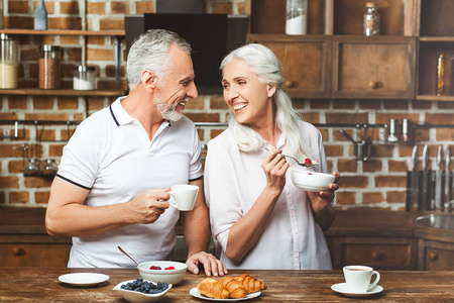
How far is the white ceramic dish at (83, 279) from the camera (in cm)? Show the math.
Opposite edges: (58, 279), (108, 279)
Actual size ~ 15.1 cm
Size in pixels = 108 - 58 = 50 px
Focal length ~ 580 px
Depth = focal length * actual size / size in pixels = 580 * 15.1 / 50 = 175.2 cm
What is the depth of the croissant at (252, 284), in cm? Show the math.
Opposite edges: (236, 276), (261, 291)
Actual size ~ 8.4 cm
Size in pixels = sqrt((261 - 236)**2 + (291 - 276)**2) = 29 px
Depth = focal length * actual size / size in pixels = 580 * 8.4 / 29 = 168.0 cm
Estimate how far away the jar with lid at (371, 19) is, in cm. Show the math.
Opposite edges: (371, 2), (371, 35)
Actual size ~ 19.6 cm
Size in pixels = 35 - 2 = 33 px
Depth = focal length * actual size / size in pixels = 580 * 19.6 / 33 = 344.5 cm
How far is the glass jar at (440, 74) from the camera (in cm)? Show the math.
Opposite edges: (440, 53), (440, 95)
Actual size ~ 25.6 cm
Size in pixels = 95 - 53 = 42 px
Depth = focal length * actual size / size in pixels = 580 * 25.6 / 42 = 353.5 cm
